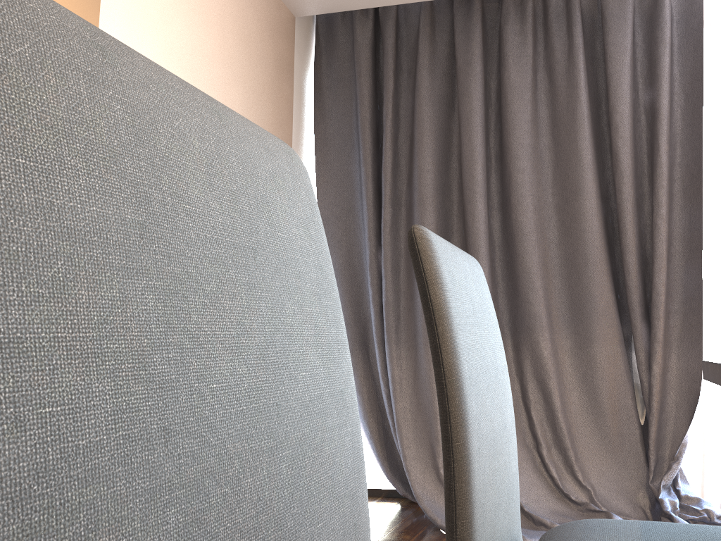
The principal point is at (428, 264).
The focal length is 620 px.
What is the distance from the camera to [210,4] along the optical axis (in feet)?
8.01

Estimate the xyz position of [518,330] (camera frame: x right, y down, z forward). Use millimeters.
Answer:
(441, 322, 3041)

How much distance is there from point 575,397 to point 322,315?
271 centimetres

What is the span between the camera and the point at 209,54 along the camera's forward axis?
7.94 feet

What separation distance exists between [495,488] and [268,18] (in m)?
2.66

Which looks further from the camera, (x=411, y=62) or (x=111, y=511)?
(x=411, y=62)

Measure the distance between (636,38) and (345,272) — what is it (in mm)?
1931

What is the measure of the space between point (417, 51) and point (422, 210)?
881mm

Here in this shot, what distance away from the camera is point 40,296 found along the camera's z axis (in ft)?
0.77

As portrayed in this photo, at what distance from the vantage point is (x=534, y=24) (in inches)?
128

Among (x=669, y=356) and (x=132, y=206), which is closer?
(x=132, y=206)

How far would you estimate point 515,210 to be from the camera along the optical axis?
3.08 m

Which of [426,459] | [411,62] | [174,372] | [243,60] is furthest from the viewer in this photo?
[411,62]

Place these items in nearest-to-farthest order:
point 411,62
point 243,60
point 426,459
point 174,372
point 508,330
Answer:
point 174,372 → point 243,60 → point 426,459 → point 508,330 → point 411,62

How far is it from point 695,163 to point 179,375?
308 centimetres

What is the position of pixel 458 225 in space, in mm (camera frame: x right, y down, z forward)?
(152, -199, 3195)

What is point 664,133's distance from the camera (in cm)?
298

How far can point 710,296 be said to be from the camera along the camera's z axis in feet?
10.0

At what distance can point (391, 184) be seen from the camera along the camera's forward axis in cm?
323

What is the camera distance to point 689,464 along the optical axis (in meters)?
2.95

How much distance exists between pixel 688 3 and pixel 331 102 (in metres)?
1.92

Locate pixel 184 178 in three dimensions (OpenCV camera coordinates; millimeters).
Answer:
(-134, -47, 340)
